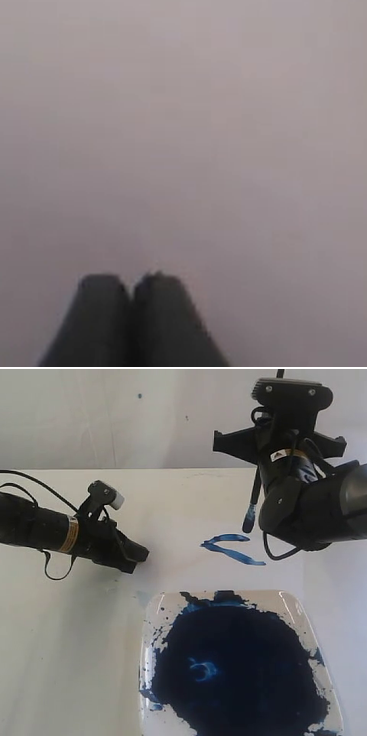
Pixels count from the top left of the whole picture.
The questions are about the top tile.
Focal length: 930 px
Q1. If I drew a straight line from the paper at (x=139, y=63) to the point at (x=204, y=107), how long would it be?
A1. 0.5 in

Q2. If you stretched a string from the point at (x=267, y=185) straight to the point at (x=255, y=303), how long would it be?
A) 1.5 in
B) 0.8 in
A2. B

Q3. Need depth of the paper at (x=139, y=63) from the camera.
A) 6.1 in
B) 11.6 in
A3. A

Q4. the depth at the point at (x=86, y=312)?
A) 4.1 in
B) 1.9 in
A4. A

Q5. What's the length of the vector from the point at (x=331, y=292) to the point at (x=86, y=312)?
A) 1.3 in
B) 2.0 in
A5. B

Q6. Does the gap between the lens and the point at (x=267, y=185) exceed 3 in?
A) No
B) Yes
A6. B

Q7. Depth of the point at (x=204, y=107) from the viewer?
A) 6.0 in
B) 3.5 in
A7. A

